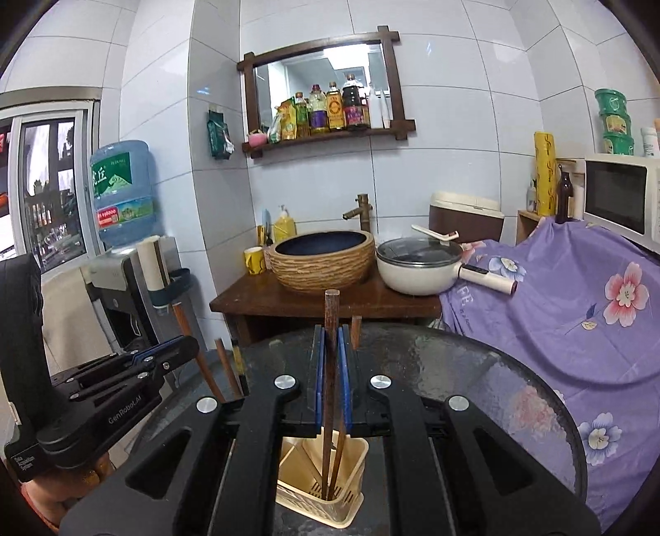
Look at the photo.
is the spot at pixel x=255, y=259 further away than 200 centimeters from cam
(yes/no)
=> no
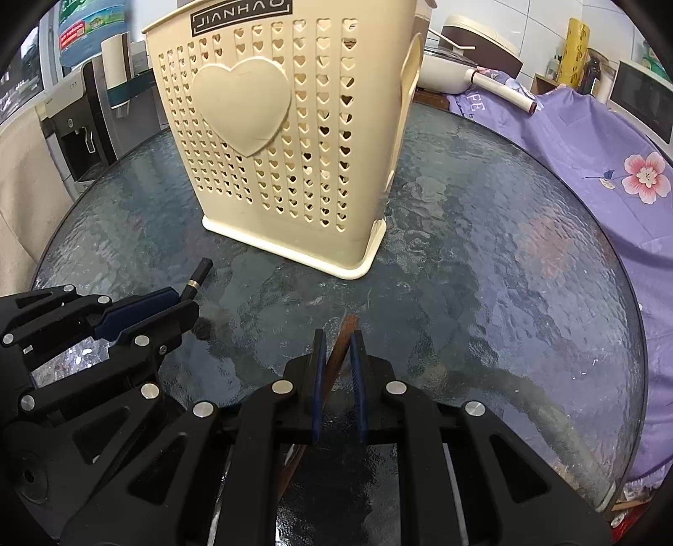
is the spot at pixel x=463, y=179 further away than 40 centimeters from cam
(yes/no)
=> no
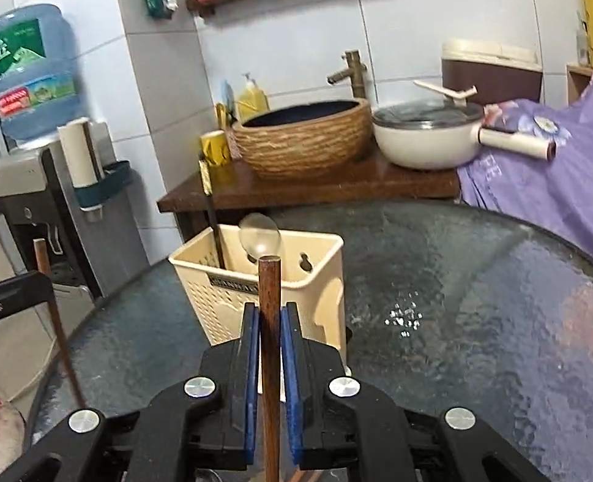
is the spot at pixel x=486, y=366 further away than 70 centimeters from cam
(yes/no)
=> no
